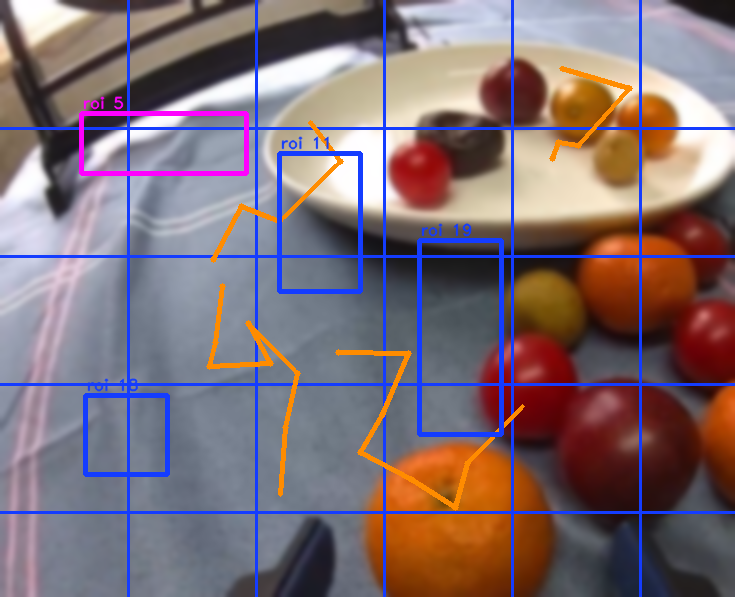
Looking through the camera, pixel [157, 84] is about 0.44 m away.
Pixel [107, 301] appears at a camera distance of 0.23 m.
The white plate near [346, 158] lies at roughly 0.29 m from the camera.
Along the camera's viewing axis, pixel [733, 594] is 0.09 m out.
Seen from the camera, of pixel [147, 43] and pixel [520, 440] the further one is pixel [147, 43].
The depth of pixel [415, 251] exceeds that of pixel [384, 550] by 0.12 m.
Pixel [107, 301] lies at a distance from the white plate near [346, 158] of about 0.15 m.
